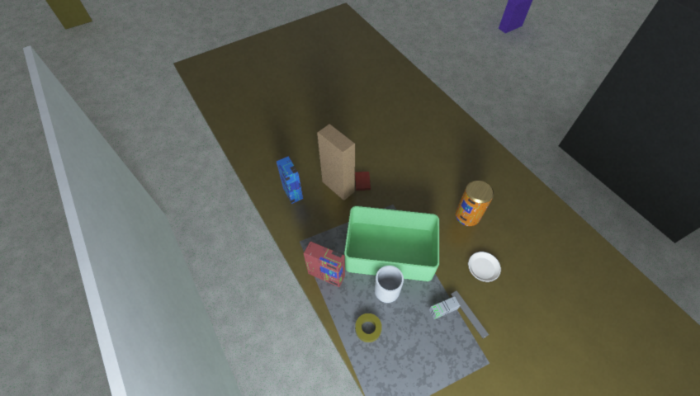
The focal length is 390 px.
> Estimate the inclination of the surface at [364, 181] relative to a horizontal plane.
0 degrees.
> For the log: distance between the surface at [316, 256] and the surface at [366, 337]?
0.208 m.
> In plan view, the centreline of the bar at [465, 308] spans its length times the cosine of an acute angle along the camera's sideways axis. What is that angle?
61 degrees.
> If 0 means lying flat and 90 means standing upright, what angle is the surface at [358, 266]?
90 degrees.
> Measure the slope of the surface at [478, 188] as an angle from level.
0 degrees.
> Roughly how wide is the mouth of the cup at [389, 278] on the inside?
0.054 m.
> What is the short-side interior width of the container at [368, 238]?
0.134 m.
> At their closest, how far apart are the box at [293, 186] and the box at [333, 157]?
0.072 m.
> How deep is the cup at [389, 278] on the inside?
0.070 m.
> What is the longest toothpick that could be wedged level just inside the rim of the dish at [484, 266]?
0.074 m.
